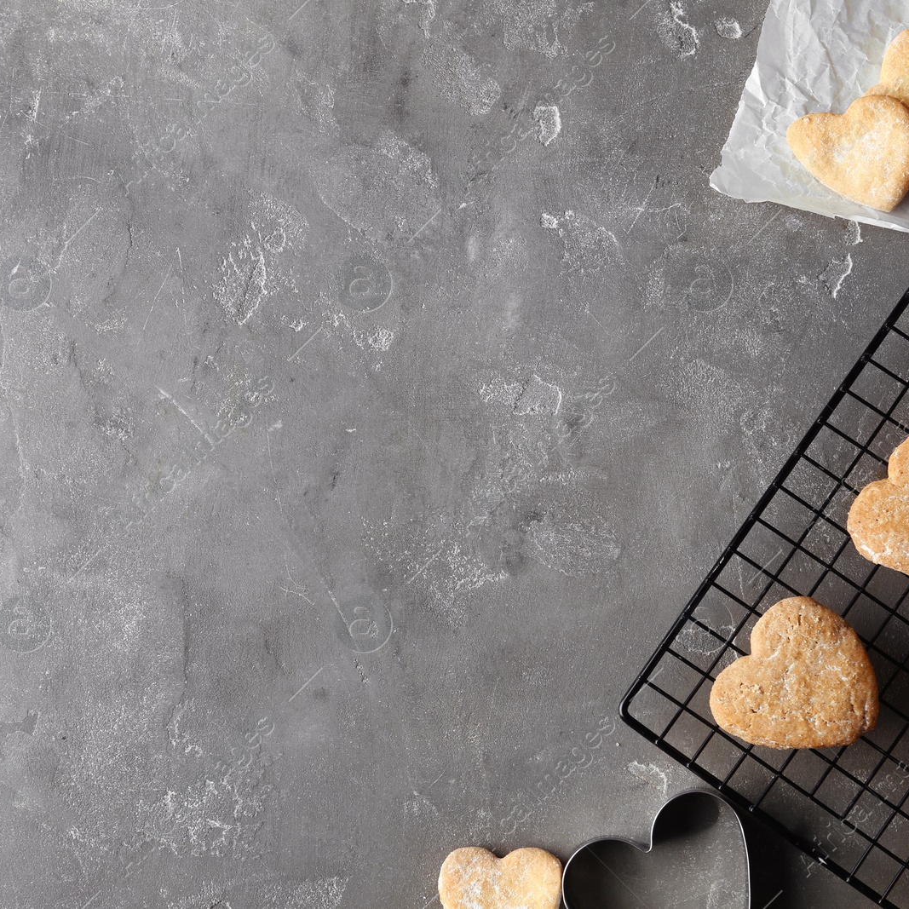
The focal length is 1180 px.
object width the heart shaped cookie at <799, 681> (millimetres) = 60
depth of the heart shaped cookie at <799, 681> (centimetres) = 42.3
